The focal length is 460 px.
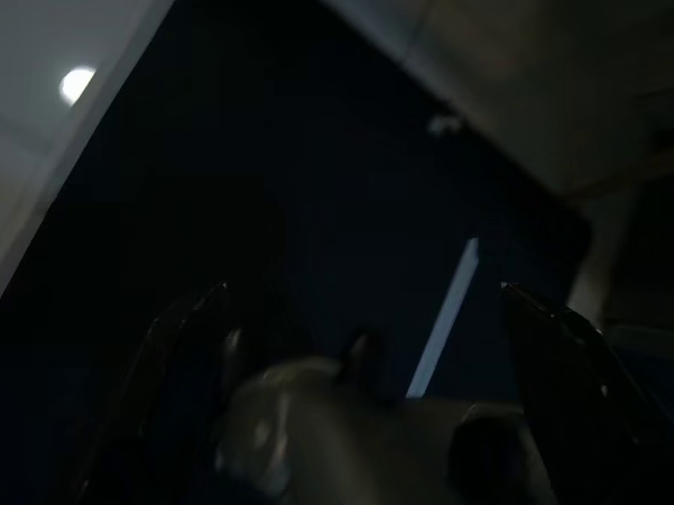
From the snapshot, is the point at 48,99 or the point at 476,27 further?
the point at 476,27

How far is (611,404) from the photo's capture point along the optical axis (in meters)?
0.07

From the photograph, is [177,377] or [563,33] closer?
[177,377]

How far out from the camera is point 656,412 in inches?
2.69

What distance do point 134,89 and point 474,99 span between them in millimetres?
583

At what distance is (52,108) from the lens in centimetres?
51.6

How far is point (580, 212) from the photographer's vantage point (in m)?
0.98

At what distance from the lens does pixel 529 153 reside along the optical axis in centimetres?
90.8

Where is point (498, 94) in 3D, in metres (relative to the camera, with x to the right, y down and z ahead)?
(0.308, -0.301, 0.870)

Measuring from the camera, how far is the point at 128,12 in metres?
0.55

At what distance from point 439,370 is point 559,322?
29.16 inches

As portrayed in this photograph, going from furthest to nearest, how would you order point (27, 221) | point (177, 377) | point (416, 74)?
point (416, 74)
point (27, 221)
point (177, 377)

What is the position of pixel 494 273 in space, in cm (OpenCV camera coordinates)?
(29.5, 3.8, 85.8)

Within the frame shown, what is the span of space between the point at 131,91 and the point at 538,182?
75.0 cm

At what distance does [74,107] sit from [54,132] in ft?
0.12

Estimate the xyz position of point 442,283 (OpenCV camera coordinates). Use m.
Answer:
(0.184, 0.053, 0.796)

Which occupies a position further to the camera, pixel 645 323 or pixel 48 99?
pixel 645 323

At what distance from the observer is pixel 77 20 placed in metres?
0.53

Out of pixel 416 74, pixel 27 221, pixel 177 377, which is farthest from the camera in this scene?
pixel 416 74

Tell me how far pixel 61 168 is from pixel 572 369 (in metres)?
0.58

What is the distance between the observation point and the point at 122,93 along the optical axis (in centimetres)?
54.9

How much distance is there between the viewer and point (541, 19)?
3.037 feet

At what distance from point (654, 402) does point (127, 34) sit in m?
0.64
